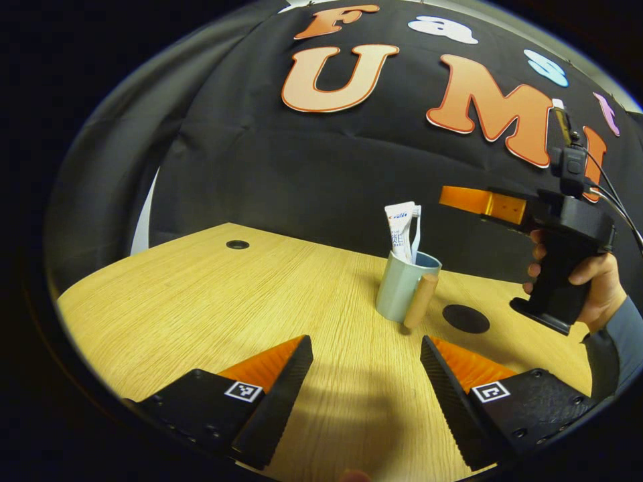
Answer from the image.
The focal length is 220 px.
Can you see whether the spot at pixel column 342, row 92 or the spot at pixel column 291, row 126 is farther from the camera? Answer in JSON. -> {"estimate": "spot at pixel column 291, row 126"}
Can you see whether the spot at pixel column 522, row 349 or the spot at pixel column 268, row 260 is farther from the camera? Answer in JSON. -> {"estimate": "spot at pixel column 268, row 260"}
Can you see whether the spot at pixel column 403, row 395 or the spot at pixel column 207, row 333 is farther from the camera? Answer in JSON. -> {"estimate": "spot at pixel column 207, row 333"}
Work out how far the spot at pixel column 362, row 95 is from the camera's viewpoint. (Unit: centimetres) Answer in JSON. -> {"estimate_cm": 40.6}
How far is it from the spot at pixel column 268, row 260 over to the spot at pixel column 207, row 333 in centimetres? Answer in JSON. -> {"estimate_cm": 24.9}
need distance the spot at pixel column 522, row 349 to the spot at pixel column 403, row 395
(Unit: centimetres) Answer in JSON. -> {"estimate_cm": 25.2}
